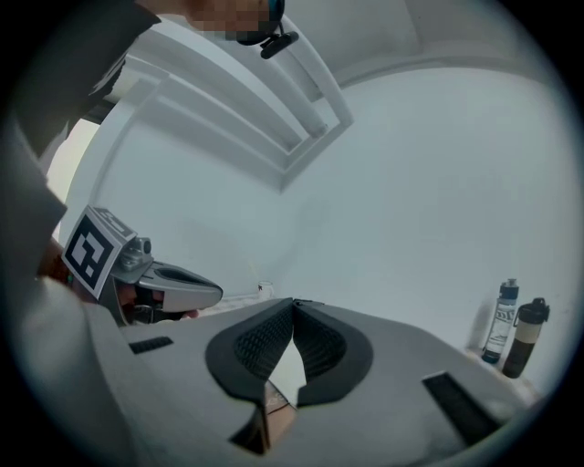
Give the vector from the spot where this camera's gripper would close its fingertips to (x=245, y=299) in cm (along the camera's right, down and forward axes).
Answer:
(-25.3, 31.6, 56.2)

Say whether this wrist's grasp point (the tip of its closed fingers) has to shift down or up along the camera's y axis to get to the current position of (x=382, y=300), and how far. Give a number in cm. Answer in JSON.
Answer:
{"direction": "down", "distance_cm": 22.2}

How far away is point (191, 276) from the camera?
17.0 cm

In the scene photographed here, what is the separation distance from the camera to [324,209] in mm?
716

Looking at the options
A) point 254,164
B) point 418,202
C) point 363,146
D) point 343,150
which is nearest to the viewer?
point 418,202

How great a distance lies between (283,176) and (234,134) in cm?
45.1

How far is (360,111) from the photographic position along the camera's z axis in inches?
26.39

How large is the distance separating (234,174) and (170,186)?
0.346m

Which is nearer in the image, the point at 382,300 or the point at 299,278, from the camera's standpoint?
the point at 382,300

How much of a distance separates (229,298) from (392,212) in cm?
87.2

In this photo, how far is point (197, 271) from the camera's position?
55.2 cm

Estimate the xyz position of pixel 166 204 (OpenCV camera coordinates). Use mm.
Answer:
(-540, -112, 456)

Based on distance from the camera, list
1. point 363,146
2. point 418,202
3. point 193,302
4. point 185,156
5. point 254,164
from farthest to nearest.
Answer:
point 254,164 → point 363,146 → point 185,156 → point 418,202 → point 193,302

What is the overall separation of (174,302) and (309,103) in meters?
1.039

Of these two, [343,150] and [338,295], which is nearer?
[338,295]

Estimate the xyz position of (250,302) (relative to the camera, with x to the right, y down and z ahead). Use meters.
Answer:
(-0.224, 0.373, 0.651)

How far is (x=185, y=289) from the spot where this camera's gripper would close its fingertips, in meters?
0.106

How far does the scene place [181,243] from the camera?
50.4 cm

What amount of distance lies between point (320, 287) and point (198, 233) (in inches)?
25.10

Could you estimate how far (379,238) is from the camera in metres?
0.516

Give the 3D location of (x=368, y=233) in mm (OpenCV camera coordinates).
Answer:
(323, 13, 550)

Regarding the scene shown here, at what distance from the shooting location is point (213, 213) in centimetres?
62.3

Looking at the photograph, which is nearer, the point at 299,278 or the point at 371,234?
the point at 371,234

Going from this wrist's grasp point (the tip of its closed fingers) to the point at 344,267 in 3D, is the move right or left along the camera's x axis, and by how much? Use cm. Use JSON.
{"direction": "right", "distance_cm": 23.6}

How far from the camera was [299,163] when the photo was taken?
3.014ft

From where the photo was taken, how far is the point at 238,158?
72.7cm

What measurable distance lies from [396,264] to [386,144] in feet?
1.908
